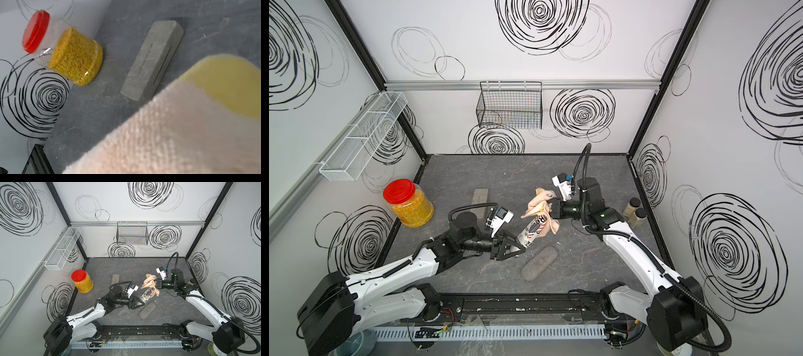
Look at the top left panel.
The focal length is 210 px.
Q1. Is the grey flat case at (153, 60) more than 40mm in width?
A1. Yep.

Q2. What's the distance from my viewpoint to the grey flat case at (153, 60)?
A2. About 16.0in.

